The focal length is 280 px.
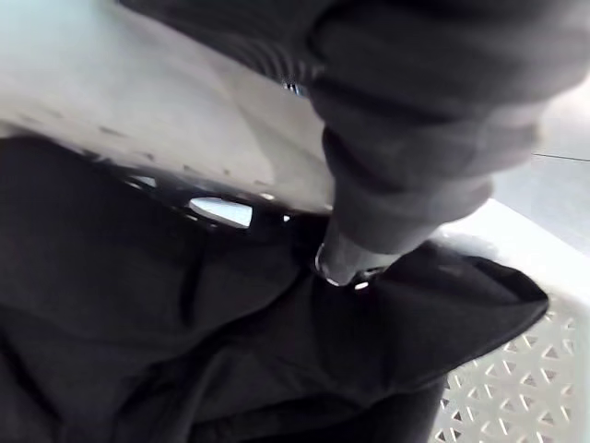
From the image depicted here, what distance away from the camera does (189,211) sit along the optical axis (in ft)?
0.29

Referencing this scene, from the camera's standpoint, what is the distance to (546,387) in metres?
0.15

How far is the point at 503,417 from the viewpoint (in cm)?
15.4

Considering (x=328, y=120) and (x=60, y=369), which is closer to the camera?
(x=328, y=120)

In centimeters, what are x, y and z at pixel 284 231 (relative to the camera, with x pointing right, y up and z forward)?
(-0.6, 0.0, 9.0)

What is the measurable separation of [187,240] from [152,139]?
3.3 centimetres

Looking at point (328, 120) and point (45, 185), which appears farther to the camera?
point (45, 185)

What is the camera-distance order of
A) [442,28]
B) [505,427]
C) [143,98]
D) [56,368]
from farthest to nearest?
[505,427] → [56,368] → [143,98] → [442,28]

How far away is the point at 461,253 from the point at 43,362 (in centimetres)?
14.8

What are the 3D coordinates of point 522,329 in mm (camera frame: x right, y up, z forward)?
(72, -32, 91)

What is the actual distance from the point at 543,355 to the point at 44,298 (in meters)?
0.23

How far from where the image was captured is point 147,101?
6.0 centimetres

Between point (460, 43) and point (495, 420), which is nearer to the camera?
point (460, 43)

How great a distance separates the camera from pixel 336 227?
0.07m

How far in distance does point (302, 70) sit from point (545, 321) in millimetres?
199

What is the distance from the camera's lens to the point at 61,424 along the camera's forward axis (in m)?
0.09

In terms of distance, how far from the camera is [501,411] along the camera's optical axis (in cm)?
15.5

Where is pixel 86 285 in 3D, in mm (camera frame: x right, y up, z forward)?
(-61, -16, 79)

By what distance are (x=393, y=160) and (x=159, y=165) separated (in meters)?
0.06

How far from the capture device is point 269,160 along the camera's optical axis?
2.68 inches

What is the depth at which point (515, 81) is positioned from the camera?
0.123 ft

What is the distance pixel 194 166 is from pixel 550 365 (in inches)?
8.11

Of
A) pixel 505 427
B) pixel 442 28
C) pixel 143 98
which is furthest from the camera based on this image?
pixel 505 427
